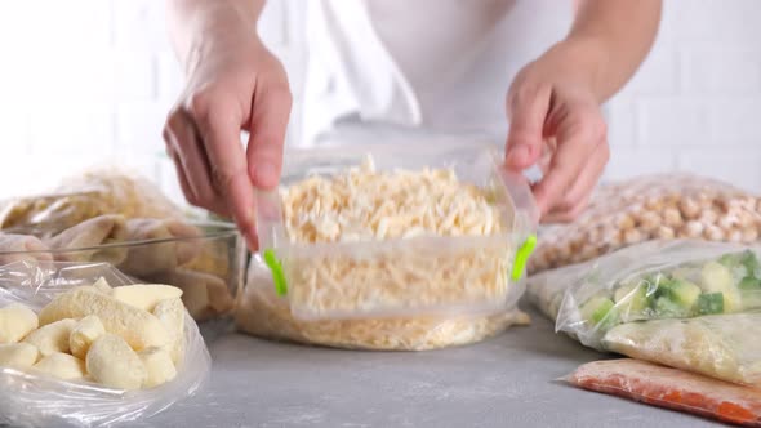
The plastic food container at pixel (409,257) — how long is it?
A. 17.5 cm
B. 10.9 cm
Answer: A
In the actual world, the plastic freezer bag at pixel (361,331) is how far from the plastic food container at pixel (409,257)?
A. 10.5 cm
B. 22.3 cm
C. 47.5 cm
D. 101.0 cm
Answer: A
